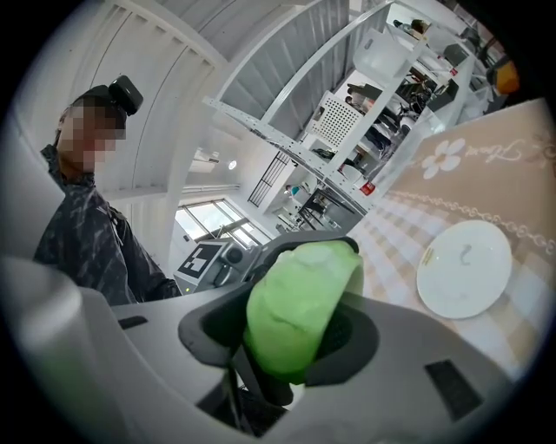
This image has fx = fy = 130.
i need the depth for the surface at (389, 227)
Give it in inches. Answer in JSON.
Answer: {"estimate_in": 12.5}
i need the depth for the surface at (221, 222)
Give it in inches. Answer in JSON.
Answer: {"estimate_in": 207.0}
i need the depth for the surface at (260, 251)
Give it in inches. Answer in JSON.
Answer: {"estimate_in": 6.3}
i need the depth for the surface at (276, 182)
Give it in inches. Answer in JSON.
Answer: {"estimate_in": 253.6}
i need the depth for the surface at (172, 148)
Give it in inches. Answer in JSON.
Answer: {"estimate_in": 53.7}
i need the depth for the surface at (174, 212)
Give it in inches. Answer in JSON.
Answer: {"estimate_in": 73.2}
